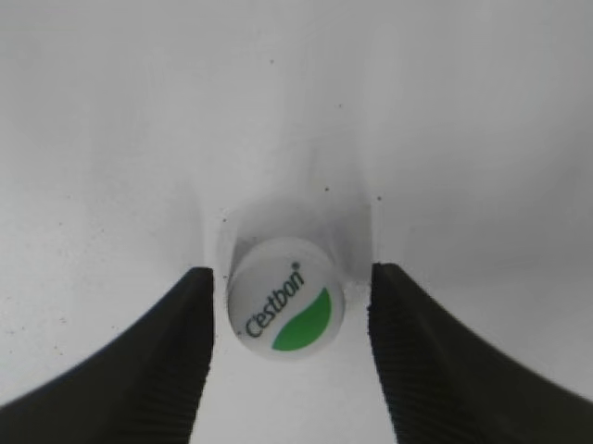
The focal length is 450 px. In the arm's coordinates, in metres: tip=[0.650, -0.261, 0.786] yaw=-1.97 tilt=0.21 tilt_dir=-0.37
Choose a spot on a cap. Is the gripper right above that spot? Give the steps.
Cap: at (285, 308)
Going straight down, the gripper lands at: (294, 300)
Error right in the image ≈ -0.002 m
Error up in the image ≈ 0.002 m
Image right, in the arm's axes = (cos(yaw), sin(yaw)) = (cos(-1.97), sin(-1.97)) = (-0.389, -0.921)
Image up, in the arm's axes = (-sin(yaw), cos(yaw)) = (0.921, -0.389)
Move = error right × image right + error up × image up = -0.002 × (-0.389, -0.921) + 0.002 × (0.921, -0.389) = (0.003, 0.001) m
Target = tip + move = (0.650, -0.261) + (0.003, 0.001) = (0.653, -0.260) m
Distance to move = √(0.003² + 0.001²) = 0.003 m
Lined up (within 0.02 m)? 0.003 < 0.02, so yes
